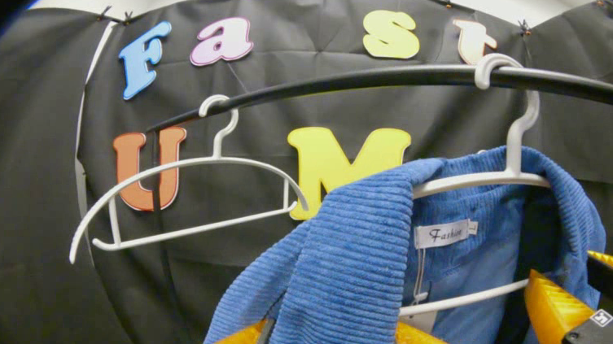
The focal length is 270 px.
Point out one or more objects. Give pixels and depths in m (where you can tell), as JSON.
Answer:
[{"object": "blue garment", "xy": [338, 261], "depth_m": 0.096}, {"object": "white neck label", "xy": [444, 234], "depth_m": 0.151}, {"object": "white hanger", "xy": [509, 180]}]

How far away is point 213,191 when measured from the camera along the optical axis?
2.337 ft

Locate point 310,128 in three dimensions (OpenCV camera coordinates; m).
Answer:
(0.010, -0.134, 0.702)

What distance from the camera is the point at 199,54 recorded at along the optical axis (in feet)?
2.254

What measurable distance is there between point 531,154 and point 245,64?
748mm

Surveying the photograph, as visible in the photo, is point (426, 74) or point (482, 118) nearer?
point (426, 74)

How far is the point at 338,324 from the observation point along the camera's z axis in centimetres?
8.4

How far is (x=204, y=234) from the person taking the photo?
0.726 meters

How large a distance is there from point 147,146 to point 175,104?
0.165 m

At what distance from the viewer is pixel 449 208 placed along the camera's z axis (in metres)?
0.152

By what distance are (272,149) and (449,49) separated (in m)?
0.678

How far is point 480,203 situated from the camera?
5.81 inches

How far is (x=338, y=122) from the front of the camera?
2.306 ft

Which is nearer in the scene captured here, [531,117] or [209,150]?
[531,117]

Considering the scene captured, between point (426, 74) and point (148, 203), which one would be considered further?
point (148, 203)

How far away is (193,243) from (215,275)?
13.6 centimetres

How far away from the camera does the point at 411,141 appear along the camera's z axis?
0.691 metres

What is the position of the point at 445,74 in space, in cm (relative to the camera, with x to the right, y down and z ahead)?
(8.8, -7.6, 14.2)
